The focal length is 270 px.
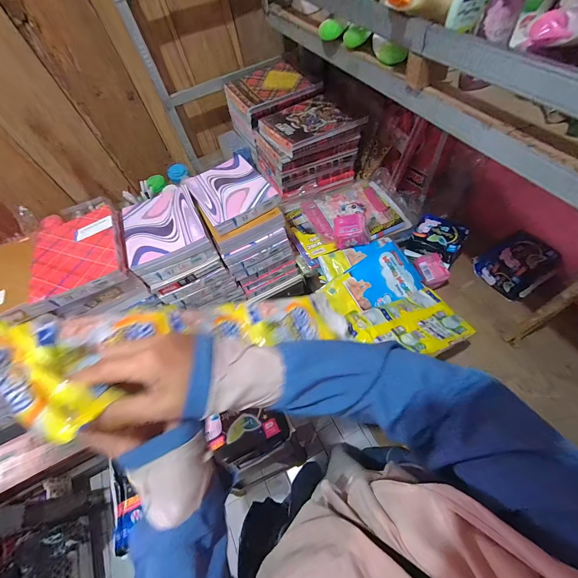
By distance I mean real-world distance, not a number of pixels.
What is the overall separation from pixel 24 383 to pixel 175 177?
2.889 feet

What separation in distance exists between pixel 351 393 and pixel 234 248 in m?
0.449

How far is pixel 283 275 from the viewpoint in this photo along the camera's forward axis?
750mm

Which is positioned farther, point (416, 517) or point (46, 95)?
point (46, 95)

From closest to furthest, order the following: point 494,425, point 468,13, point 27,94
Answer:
point 494,425 < point 468,13 < point 27,94

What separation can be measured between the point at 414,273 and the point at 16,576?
148.4cm

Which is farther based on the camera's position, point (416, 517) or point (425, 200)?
point (425, 200)

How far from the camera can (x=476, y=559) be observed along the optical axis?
190 millimetres

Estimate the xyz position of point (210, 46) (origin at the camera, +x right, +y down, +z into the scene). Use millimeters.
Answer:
(-243, -756, 842)

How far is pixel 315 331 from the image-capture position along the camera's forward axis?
43.3cm

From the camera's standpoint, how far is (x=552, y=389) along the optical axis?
22.95 inches

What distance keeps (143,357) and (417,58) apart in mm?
543

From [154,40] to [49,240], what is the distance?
674 millimetres

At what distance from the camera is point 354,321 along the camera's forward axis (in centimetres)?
50.5

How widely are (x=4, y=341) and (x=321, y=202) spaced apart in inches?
28.71

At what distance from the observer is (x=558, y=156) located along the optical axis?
12.82 inches

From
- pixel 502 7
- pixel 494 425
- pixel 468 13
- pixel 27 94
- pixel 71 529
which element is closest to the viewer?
pixel 494 425

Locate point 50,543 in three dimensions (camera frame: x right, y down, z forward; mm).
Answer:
(-784, 836, 889)

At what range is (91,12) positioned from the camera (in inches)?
27.22

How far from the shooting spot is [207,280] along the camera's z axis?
62.9cm

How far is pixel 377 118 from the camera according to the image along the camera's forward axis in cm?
76.7

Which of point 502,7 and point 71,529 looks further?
point 71,529

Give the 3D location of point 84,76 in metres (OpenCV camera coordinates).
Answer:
(-0.580, -0.604, 0.768)
